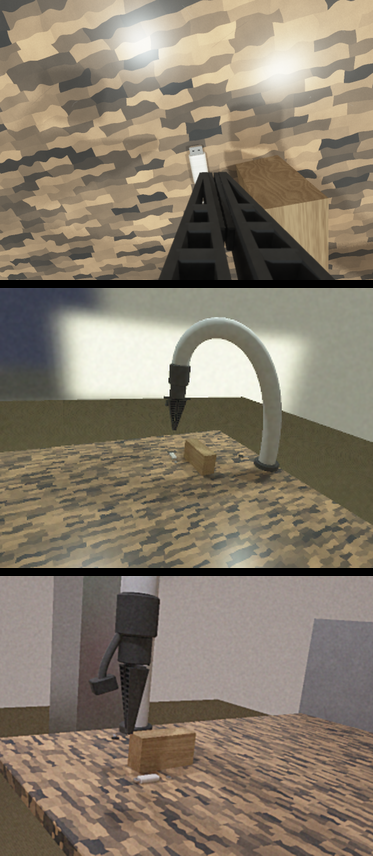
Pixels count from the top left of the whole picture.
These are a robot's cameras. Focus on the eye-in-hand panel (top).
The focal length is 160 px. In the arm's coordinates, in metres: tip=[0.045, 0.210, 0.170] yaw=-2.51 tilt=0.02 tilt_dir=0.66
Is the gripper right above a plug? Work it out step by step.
Plug: pixel (197, 161)
Going straight down, the gripper lands at: (203, 131)
Offset right in the picture ≈ -0.007 m
Offset up in the picture ≈ -0.030 m
Picture right, in the arm's axes = (cos(yaw), sin(yaw)) = (cos(-2.51), sin(-2.51)) = (-0.807, -0.590)
Picture up, in the arm's axes = (-sin(yaw), cos(yaw)) = (0.590, -0.807)
Move = offset right × picture right + offset up × picture up = -0.007 × (-0.807, -0.590) + (-0.030) × (0.590, -0.807) = (-0.012, 0.028) m
New position = tip + move = (0.045, 0.210) + (-0.012, 0.028) = (0.033, 0.238) m
Length of the move = √((-0.012)² + 0.028²) = 0.030 m
Lined up (within 0.02 m)? 0.030 ≥ 0.02, so no
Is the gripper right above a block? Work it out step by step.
Block: pixel (289, 202)
Going straight down, the gripper lands at: (203, 131)
Offset right in the picture ≈ 0.058 m
Offset up in the picture ≈ -0.035 m
Picture right, in the arm's axes = (cos(yaw), sin(yaw)) = (cos(-2.51), sin(-2.51)) = (-0.807, -0.590)
Picture up, in the arm's axes = (-sin(yaw), cos(yaw)) = (0.590, -0.807)
Move = offset right × picture right + offset up × picture up = 0.058 × (-0.807, -0.590) + (-0.035) × (0.590, -0.807) = (-0.067, -0.006) m
New position = tip + move = (0.045, 0.210) + (-0.067, -0.006) = (-0.022, 0.204) m
Length of the move = √((-0.067)² + (-0.006)²) = 0.067 m
Lined up (within 0.02 m)? 0.067 ≥ 0.02, so no
